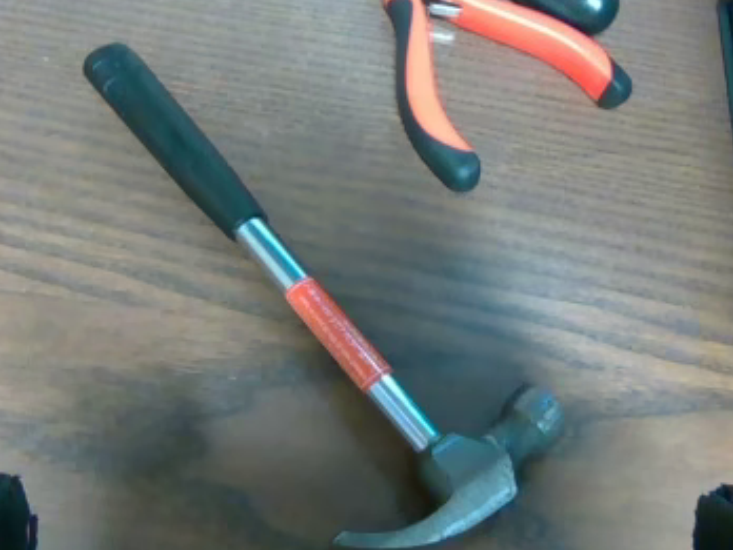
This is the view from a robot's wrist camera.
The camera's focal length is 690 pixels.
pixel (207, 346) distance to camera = 18.9 cm.
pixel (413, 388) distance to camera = 18.9 cm.
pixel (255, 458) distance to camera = 17.8 cm.
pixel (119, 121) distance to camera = 21.8 cm.
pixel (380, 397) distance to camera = 17.8 cm.
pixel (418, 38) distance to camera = 23.1 cm.
